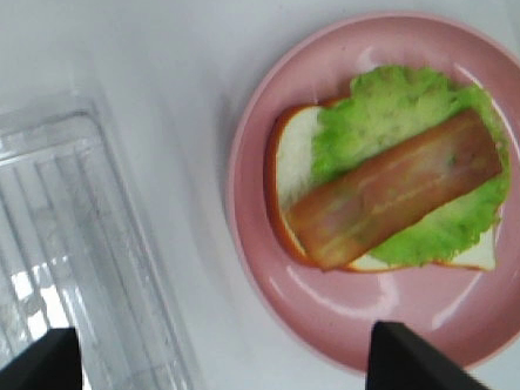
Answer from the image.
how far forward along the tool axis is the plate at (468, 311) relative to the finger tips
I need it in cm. 20.6
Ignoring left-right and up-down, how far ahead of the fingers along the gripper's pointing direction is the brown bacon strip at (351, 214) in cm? 18.8
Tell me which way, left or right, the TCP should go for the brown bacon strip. right
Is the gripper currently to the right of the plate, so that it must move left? No.
